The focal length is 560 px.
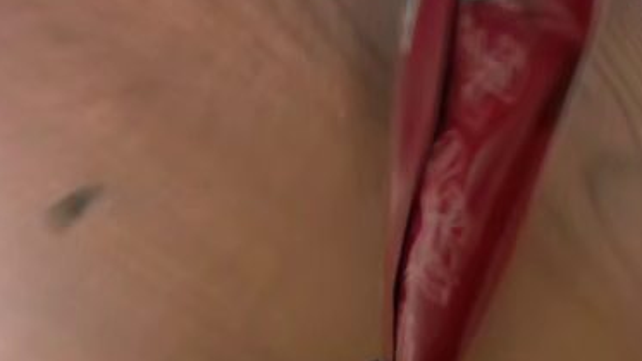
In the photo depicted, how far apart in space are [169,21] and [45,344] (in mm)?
140

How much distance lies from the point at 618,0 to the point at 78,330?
12.80 inches

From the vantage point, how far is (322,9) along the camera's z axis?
0.256 metres

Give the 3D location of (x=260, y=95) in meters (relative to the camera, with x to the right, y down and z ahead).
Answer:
(-0.025, -0.037, 0.253)

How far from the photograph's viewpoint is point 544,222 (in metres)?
0.311

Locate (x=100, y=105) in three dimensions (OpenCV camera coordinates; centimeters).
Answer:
(-8.5, -2.9, 23.4)

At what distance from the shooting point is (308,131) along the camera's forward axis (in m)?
0.261

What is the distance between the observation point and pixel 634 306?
0.346 m

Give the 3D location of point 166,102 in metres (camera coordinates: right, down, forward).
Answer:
(-0.062, -0.032, 0.241)

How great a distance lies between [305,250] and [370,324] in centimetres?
5.5

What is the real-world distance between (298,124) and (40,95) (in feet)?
0.329

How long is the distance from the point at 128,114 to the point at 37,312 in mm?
87

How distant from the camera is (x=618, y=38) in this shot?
12.23 inches

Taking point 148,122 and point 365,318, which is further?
point 365,318

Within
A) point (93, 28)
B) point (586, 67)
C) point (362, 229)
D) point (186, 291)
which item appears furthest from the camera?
point (586, 67)

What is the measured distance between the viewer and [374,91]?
26.8 centimetres

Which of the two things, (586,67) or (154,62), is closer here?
(154,62)

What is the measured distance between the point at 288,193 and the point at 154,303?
0.075 meters

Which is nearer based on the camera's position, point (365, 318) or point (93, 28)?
point (93, 28)

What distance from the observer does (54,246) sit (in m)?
0.236

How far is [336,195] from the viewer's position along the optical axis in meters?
0.270

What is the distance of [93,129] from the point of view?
235mm

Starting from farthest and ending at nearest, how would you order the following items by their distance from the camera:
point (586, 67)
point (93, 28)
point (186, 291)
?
point (586, 67)
point (186, 291)
point (93, 28)
